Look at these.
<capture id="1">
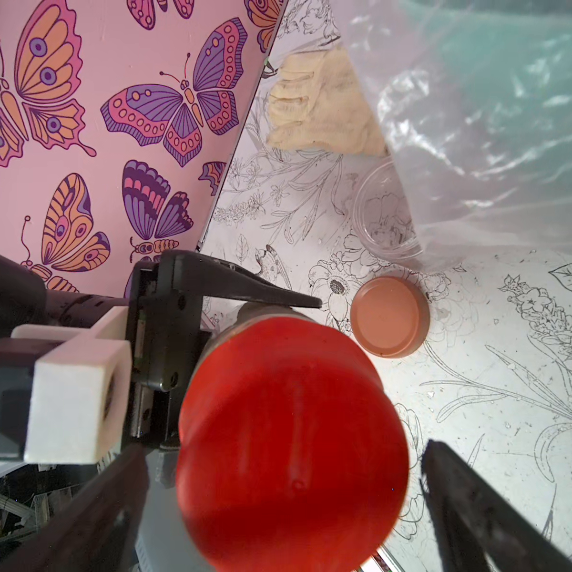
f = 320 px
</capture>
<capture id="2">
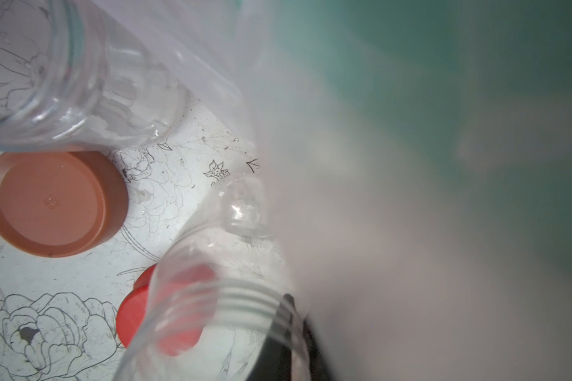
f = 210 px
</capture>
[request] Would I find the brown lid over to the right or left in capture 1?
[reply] right
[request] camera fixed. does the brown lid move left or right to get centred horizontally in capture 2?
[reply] right
